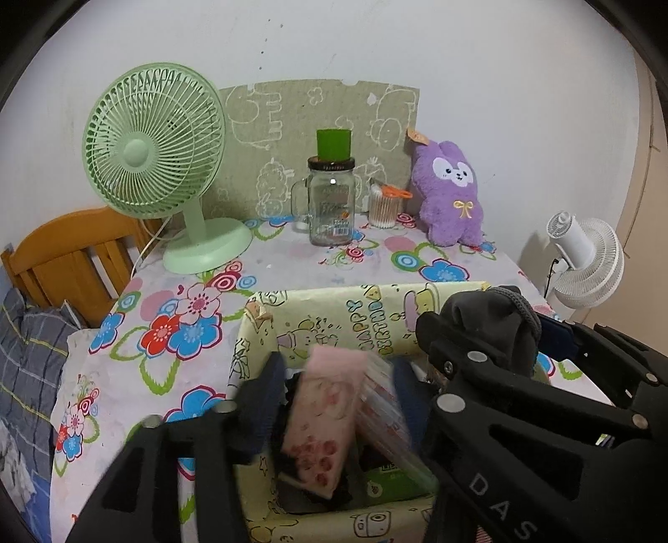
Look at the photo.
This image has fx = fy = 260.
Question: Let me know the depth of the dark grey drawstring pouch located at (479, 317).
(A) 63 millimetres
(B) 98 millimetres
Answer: B

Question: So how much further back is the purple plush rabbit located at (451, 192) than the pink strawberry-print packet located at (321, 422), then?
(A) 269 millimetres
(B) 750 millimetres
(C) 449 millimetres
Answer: A

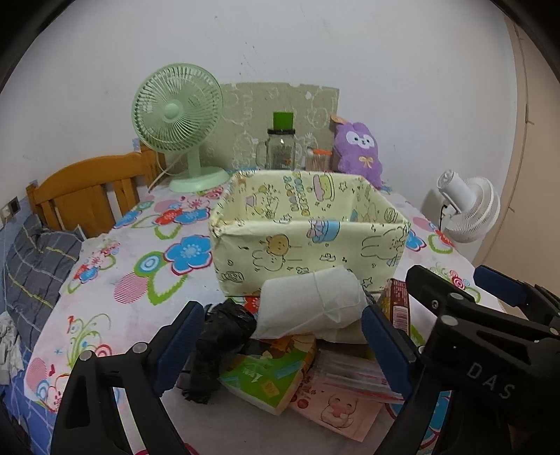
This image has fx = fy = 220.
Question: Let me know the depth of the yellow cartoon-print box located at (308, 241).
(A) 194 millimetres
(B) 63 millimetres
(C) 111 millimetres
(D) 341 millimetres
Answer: A

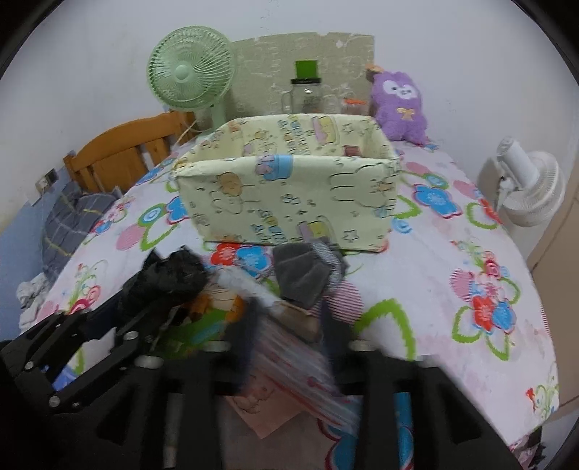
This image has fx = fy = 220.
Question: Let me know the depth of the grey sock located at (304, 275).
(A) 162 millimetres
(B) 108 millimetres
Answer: A

